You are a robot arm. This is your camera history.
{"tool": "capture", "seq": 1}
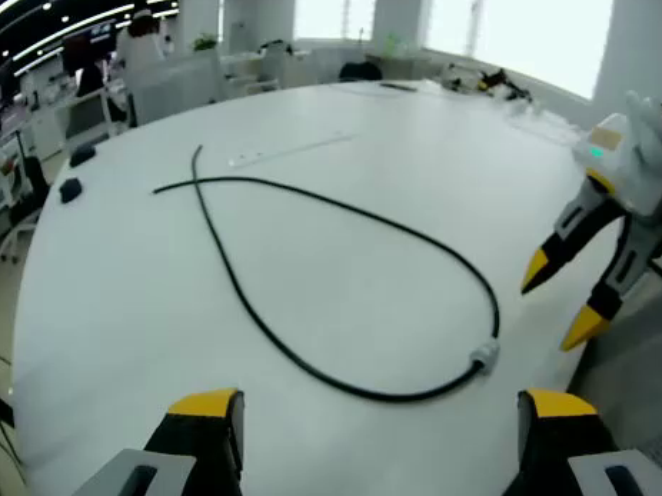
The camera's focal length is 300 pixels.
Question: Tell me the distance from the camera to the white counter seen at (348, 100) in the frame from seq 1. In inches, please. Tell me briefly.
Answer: Depth: 36.9 inches.

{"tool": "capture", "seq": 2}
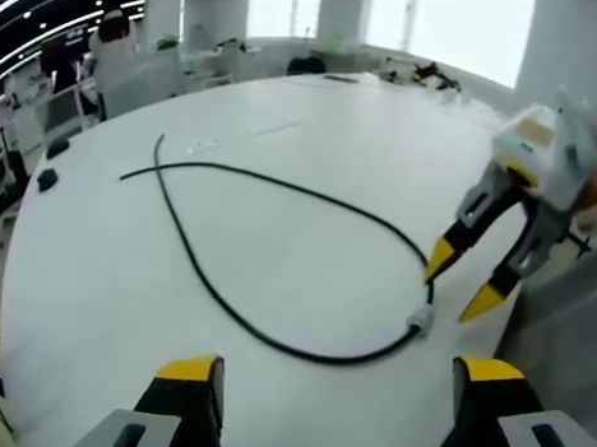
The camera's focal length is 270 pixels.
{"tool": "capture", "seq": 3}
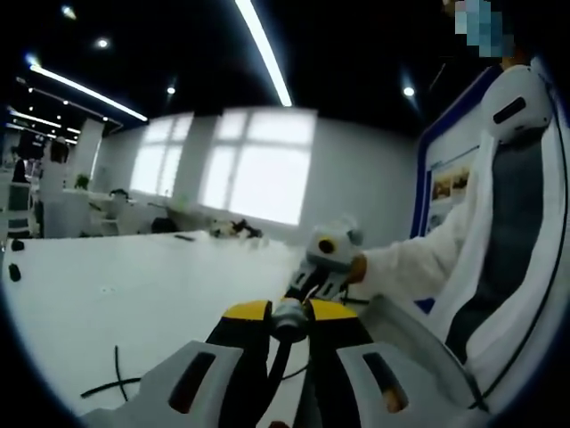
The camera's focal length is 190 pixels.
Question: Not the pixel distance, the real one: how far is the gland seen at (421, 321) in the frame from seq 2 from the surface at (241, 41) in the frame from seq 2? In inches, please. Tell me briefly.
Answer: About 182.1 inches, straight-line.

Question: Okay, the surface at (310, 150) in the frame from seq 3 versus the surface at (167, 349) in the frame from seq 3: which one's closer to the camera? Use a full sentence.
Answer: The surface at (167, 349) in the frame from seq 3 is closest.

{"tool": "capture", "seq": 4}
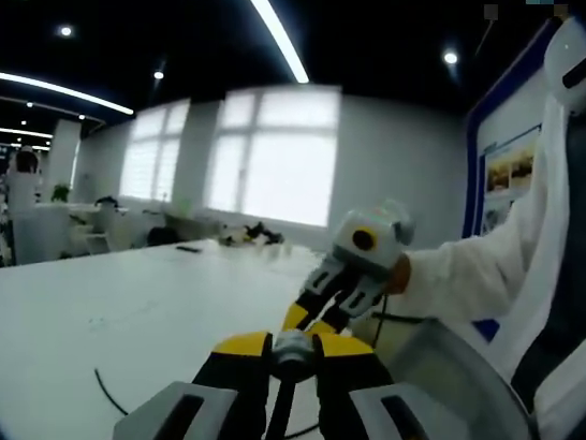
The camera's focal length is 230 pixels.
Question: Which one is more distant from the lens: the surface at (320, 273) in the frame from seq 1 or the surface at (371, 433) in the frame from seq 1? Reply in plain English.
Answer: Looks like the surface at (320, 273) in the frame from seq 1.

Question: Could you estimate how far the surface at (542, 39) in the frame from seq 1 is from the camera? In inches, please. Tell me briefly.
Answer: The depth is 56.6 inches.

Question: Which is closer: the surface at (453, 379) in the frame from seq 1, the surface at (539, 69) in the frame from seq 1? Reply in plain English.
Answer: Should be the surface at (453, 379) in the frame from seq 1.

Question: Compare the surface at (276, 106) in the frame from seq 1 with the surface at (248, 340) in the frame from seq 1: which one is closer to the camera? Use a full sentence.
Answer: It looks like the surface at (248, 340) in the frame from seq 1 is nearer.

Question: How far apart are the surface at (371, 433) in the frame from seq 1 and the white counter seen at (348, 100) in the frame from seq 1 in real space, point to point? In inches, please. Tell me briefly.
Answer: ~38.5 inches

